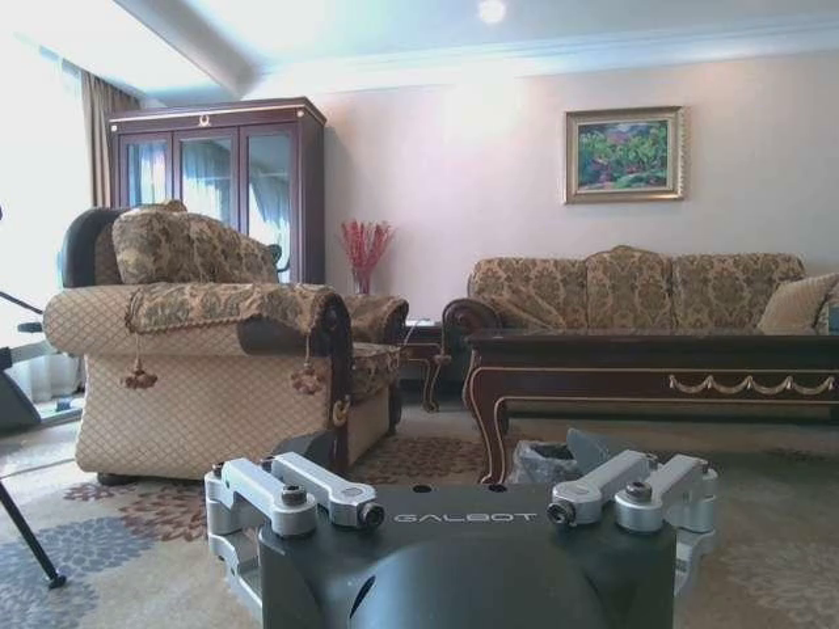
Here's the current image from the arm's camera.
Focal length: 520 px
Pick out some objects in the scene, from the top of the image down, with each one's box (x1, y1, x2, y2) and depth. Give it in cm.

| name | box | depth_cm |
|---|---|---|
| brown curtain | [81, 71, 139, 207] | 382.4 |
| dark wooden cabinet | [109, 98, 325, 283] | 364.8 |
| framed painting | [565, 106, 687, 203] | 357.7 |
| beige cushion | [113, 200, 277, 284] | 171.5 |
| patterned fabric armchair | [45, 203, 408, 478] | 150.8 |
| patterned fabric sofa | [443, 245, 804, 335] | 330.7 |
| beige cushion | [585, 245, 673, 330] | 329.9 |
| beige cushion | [673, 253, 805, 329] | 315.0 |
| beige cushion | [468, 257, 586, 329] | 298.1 |
| beige cushion | [758, 274, 839, 333] | 279.5 |
| wooden side table | [401, 321, 451, 411] | 299.0 |
| dark wooden coffee table | [464, 329, 839, 482] | 163.7 |
| beige cushion | [351, 342, 401, 404] | 186.7 |
| black tripod | [0, 480, 67, 590] | 108.9 |

